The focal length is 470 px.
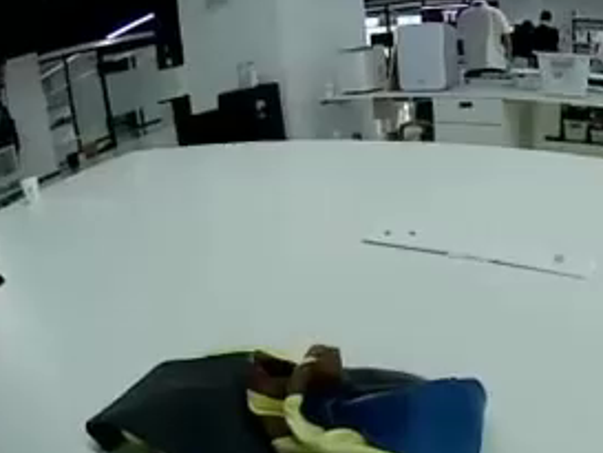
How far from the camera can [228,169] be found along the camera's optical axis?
1213 millimetres

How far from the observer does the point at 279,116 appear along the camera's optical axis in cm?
289.5

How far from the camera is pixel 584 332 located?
0.351m

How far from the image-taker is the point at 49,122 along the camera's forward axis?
5.599 m

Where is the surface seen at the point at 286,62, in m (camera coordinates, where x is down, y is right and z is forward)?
(-1.039, -0.126, 2.843)

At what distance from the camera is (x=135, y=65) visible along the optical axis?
6010mm

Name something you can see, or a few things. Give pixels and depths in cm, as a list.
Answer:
- garment (294, 445): 27.0 cm

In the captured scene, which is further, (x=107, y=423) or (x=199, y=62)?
(x=199, y=62)

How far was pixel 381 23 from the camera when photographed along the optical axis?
19.077 ft

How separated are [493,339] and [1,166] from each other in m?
5.005

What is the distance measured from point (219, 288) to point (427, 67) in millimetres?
2219

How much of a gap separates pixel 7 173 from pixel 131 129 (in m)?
2.199

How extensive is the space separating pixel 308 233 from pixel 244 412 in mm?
393

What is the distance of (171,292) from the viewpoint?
573 millimetres

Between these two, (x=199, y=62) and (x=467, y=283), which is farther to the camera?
(x=199, y=62)

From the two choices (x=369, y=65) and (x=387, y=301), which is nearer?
(x=387, y=301)

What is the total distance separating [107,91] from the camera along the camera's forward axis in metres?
5.927

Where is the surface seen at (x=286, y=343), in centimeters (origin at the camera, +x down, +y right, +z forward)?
(10.9, -1.6, 42.6)
